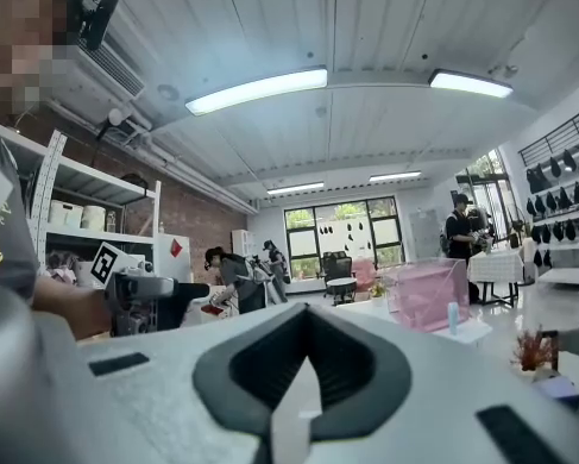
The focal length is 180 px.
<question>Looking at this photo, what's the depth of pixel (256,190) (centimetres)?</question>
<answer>462.1</answer>
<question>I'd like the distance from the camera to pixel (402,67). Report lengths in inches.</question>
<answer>47.3</answer>
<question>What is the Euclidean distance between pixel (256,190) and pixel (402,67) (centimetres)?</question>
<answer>401.4</answer>
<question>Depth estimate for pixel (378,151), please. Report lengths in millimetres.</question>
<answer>3008</answer>
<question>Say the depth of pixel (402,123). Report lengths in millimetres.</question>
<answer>2124</answer>
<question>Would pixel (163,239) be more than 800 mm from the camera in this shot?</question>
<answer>yes</answer>
